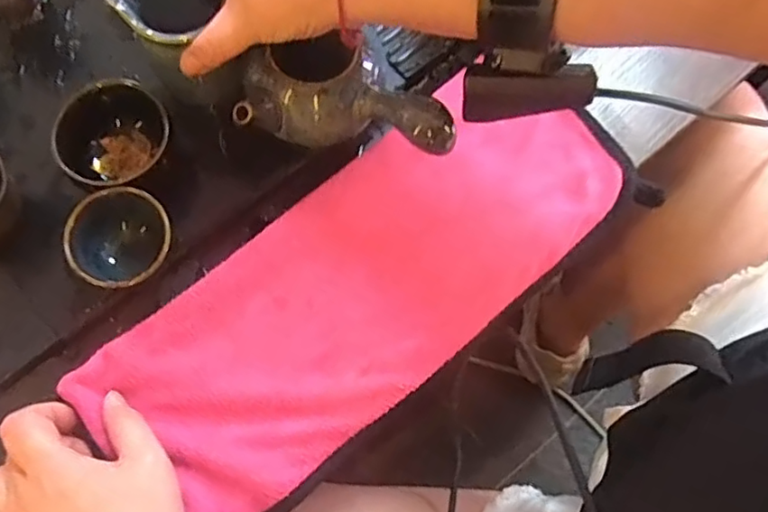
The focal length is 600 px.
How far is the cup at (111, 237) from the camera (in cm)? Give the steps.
Endpoints: (62, 237), (172, 237)
True size ≈ 6.8 cm
Size in pixels = 172 − 62 = 110 px
Distance from the camera = focal length × true size ÷ size in pixels = 600 × 6.8 ÷ 110 = 37.1 cm
